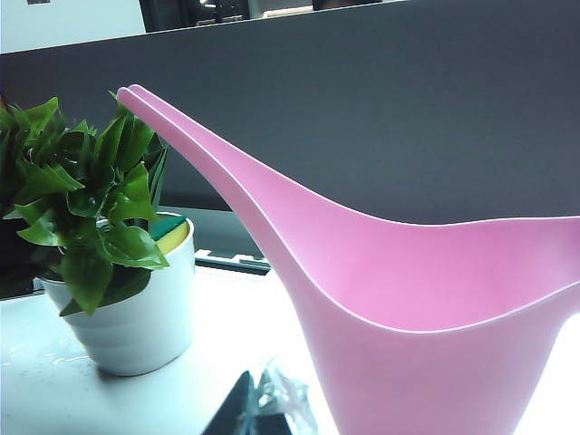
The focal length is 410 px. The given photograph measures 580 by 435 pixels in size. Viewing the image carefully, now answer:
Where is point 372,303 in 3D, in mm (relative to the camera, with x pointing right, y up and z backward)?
(56, -63, -298)

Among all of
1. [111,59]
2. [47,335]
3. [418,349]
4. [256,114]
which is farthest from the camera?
[111,59]

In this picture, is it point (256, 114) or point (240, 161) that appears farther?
point (256, 114)

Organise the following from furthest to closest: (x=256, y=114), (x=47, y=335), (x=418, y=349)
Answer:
(x=256, y=114)
(x=47, y=335)
(x=418, y=349)

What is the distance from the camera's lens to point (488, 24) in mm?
476

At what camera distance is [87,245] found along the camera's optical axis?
31.2 cm

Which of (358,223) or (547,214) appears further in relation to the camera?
(547,214)

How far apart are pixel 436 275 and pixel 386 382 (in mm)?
99

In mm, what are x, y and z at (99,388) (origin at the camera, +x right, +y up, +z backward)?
(-205, -180, -433)

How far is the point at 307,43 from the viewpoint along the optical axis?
22.53 inches

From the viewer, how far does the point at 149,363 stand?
443 millimetres

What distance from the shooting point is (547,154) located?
50.8 centimetres

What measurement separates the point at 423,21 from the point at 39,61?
72.1 cm

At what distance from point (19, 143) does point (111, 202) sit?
0.090 metres

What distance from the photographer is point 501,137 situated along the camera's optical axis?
521 mm

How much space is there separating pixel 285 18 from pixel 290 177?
0.763ft

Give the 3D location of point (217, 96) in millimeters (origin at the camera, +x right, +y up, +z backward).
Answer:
(-125, 194, -669)

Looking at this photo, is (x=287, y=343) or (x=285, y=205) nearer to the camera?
(x=285, y=205)

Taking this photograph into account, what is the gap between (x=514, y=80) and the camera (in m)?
0.490

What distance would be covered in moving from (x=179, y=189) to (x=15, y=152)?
0.480m

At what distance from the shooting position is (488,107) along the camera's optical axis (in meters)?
0.513

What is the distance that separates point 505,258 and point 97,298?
0.942 ft

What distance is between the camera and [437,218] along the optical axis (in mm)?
601
